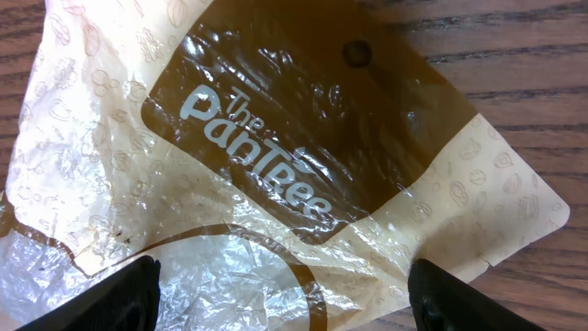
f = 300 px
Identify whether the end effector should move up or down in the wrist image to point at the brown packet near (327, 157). Up.
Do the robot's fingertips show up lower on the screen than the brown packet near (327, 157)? Yes.
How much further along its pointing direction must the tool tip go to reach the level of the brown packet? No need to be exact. Roughly 1cm.
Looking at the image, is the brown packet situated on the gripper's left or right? Right.
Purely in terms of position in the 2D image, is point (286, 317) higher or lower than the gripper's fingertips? Lower.
